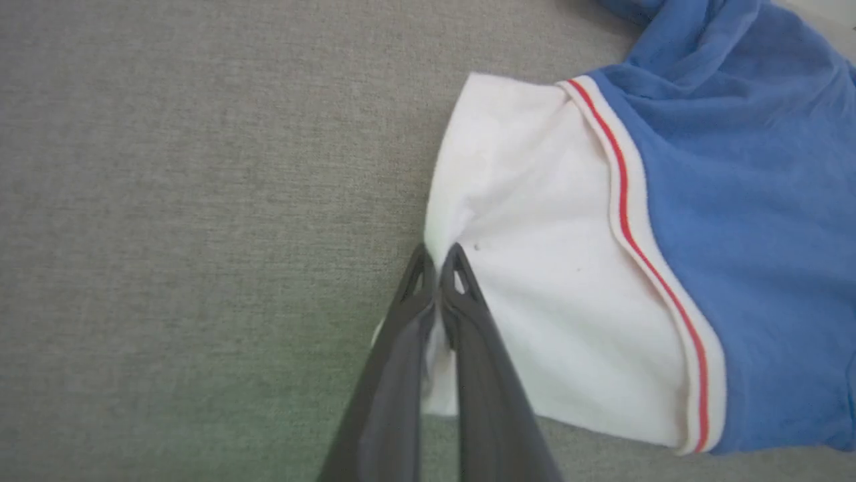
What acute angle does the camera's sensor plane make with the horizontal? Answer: 19 degrees
